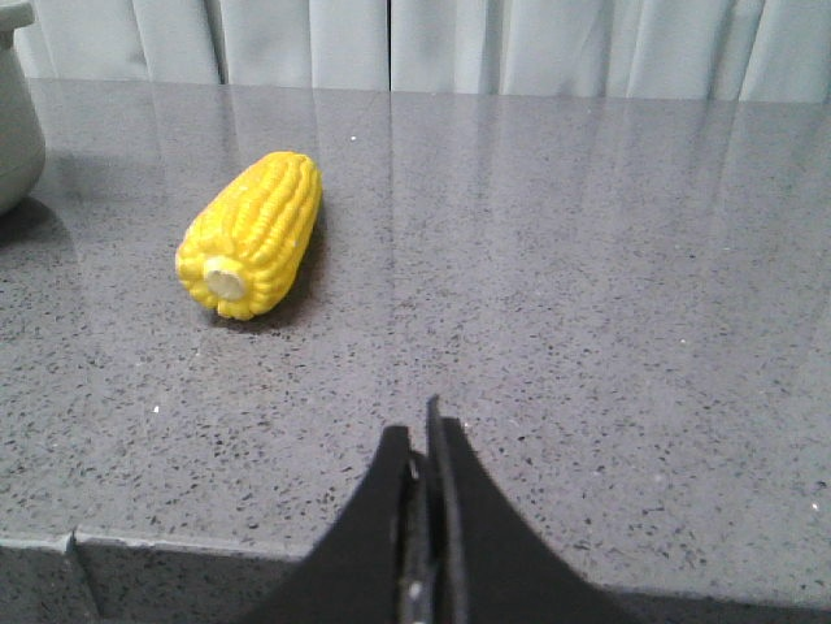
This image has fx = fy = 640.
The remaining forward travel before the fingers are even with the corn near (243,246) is 16.2 cm.
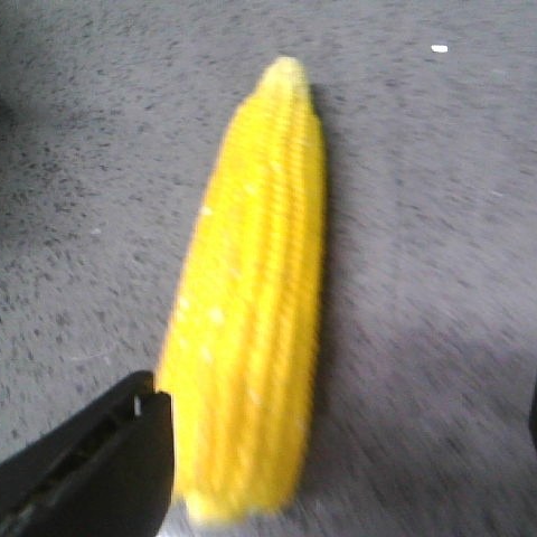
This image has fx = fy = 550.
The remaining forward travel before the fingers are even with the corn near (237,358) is 5.2 cm.
